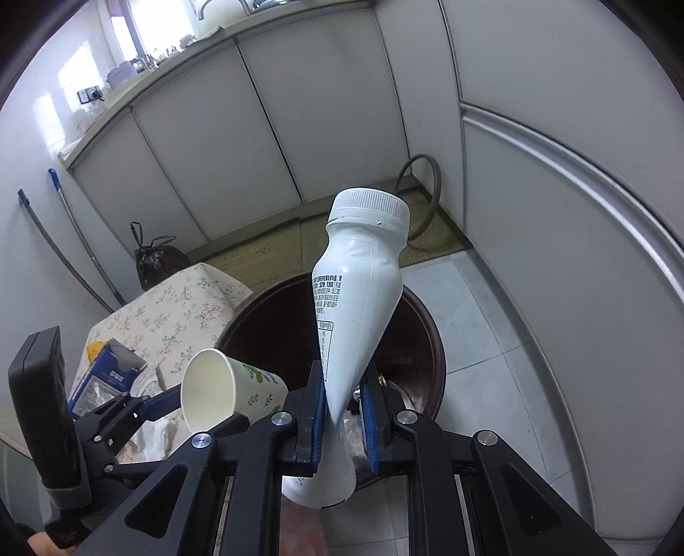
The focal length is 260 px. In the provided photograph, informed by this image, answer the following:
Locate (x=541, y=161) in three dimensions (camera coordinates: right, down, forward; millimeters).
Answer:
(249, -175, 228)

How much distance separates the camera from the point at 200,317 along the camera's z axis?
38.1 cm

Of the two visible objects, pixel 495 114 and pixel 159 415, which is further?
pixel 495 114

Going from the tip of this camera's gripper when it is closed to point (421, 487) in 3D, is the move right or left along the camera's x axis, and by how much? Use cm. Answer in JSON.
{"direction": "right", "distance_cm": 1.7}

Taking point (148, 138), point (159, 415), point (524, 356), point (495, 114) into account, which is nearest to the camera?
point (159, 415)

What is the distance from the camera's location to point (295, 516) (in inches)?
10.80

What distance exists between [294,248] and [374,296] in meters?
0.795

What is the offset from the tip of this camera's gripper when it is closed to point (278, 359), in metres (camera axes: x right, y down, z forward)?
(-0.097, 0.049, 0.246)

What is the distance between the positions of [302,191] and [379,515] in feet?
3.006

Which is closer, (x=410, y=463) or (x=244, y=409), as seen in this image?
(x=410, y=463)

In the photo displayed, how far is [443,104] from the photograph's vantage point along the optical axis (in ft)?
1.342

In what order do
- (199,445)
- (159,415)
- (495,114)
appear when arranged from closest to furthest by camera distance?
(199,445), (159,415), (495,114)

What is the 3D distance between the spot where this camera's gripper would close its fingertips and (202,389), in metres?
0.144

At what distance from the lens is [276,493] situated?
0.172 feet

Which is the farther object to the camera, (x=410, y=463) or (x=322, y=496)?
(x=322, y=496)

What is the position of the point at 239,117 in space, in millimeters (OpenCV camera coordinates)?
(-312, -546, 602)

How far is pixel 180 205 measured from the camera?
77.1 centimetres

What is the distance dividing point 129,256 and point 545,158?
1.341 meters

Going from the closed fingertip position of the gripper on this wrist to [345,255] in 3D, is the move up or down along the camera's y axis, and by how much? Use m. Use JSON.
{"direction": "up", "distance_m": 0.055}

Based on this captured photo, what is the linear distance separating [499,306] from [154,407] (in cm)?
63.5

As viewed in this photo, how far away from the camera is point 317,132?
2.263ft

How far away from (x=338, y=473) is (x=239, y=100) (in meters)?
0.861

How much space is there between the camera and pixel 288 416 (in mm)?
77

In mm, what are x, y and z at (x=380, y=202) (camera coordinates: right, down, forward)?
(16, -42, 107)

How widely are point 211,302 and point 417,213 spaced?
679 mm

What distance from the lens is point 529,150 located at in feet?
0.792

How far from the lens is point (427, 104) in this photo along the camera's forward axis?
47.6 cm
